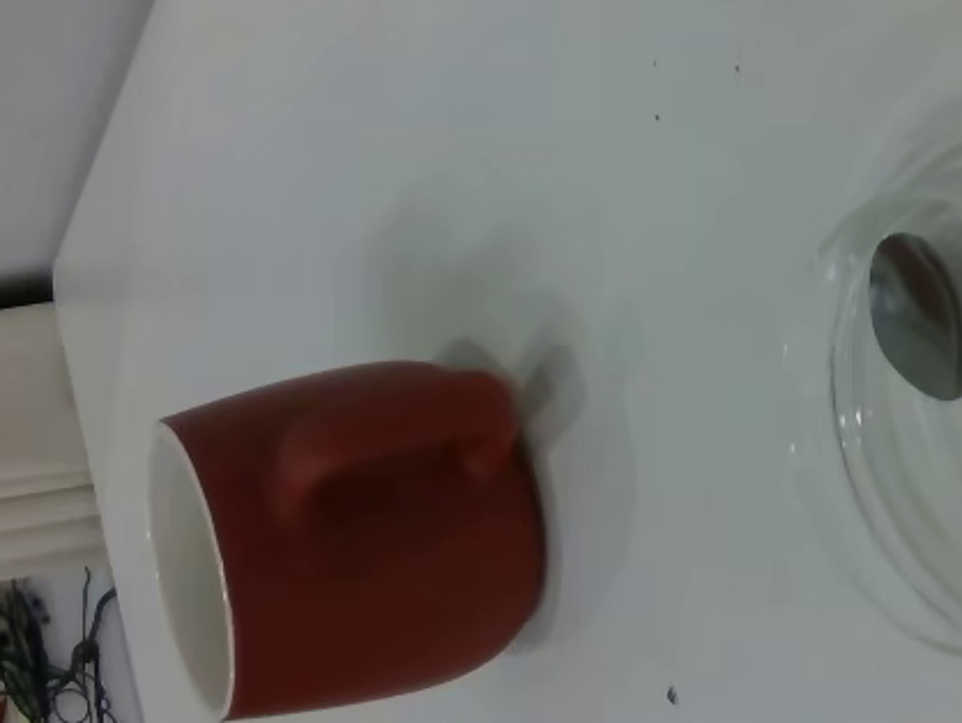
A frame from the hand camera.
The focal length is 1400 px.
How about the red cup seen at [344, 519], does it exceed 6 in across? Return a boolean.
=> false
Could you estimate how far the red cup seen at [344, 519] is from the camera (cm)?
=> 34.7 cm
